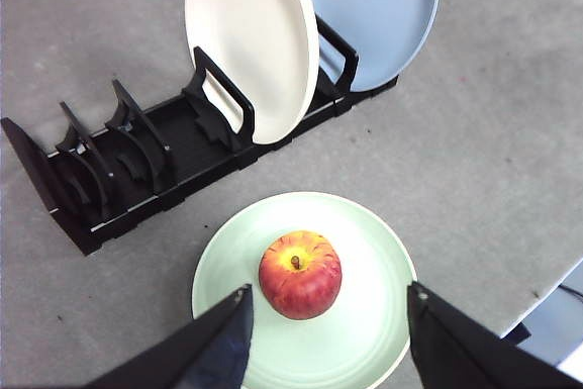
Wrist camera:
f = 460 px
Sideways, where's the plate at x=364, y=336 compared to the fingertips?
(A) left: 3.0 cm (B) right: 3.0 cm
B
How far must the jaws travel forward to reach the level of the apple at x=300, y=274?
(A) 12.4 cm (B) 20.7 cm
B
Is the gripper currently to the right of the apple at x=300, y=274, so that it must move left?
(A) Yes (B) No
A
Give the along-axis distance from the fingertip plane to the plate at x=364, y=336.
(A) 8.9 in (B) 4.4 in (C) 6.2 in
A
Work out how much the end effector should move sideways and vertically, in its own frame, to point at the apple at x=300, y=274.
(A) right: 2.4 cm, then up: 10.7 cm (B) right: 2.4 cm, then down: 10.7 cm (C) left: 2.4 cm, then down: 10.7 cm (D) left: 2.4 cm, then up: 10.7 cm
C
